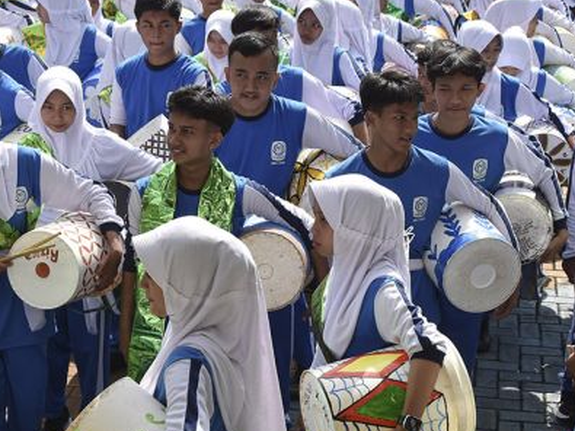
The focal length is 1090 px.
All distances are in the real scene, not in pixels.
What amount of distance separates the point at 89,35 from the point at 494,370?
14.0ft

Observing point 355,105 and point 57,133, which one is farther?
point 355,105

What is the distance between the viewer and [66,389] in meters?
6.27

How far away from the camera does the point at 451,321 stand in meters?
5.17

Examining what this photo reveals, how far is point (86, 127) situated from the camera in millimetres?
5776

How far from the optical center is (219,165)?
4.88 metres

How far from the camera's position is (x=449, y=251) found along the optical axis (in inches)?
190

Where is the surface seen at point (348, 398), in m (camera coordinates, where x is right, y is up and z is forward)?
(0.20, -0.59, 3.51)

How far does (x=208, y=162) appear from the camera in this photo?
4828 millimetres

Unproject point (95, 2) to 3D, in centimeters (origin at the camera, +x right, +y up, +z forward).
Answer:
(-180, 200, 1026)

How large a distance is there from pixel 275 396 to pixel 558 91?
5.48 metres

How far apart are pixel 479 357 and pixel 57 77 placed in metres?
3.12

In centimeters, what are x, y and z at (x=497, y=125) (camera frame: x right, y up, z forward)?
(106, 45, 557)

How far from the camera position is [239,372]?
345 centimetres

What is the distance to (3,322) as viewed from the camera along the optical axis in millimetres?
4723

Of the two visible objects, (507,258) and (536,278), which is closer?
(507,258)

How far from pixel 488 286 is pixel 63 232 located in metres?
1.87

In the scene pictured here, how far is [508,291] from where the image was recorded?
15.9ft

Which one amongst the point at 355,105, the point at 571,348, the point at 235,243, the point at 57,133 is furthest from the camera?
the point at 355,105

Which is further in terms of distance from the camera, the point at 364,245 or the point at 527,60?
the point at 527,60

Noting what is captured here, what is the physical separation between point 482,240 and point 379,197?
104cm

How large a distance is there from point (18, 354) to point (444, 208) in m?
2.04

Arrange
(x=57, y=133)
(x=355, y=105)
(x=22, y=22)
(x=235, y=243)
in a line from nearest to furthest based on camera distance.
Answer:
(x=235, y=243) < (x=57, y=133) < (x=355, y=105) < (x=22, y=22)
